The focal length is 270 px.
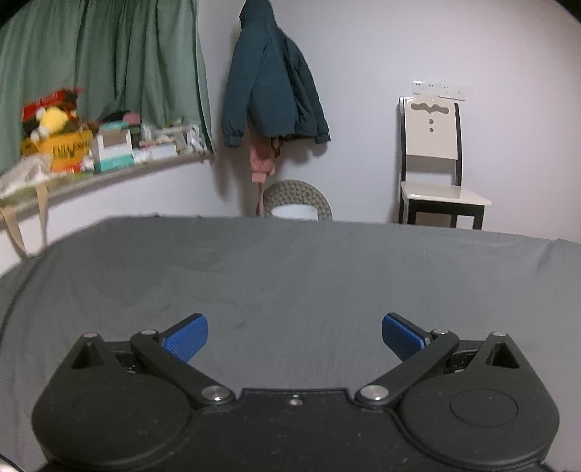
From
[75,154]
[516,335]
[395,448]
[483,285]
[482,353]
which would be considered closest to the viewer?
[395,448]

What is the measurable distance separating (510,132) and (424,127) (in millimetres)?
648

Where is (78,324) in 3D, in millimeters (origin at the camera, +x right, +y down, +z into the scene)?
(-296, 99, 272)

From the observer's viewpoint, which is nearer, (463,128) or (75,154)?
(75,154)

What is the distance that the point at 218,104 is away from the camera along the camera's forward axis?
4.422 ft

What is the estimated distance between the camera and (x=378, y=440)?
0.133ft

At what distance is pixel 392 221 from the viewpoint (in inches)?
65.61

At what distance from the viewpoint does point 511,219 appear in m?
1.397

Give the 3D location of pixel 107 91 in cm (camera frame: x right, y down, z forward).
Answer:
(-113.0, -96.4, 111.3)

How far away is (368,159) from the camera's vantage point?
1.560 metres

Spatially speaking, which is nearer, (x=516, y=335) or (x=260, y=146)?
(x=516, y=335)

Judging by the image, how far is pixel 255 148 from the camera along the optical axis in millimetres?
1352

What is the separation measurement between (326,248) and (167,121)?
4.257ft

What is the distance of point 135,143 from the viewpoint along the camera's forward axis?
1165mm

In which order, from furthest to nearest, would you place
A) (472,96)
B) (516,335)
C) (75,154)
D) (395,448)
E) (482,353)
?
(472,96)
(75,154)
(516,335)
(482,353)
(395,448)

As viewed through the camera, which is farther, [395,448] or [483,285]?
[483,285]

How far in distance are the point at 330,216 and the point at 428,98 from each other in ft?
3.285

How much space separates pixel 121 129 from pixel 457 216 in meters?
1.838

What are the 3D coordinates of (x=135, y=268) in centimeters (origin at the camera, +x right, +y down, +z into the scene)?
(-28.2, 2.9, 41.9)

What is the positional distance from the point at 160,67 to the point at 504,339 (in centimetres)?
169.8

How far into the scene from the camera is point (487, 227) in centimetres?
147.1

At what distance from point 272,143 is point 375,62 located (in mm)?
830

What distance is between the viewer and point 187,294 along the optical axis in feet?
1.135
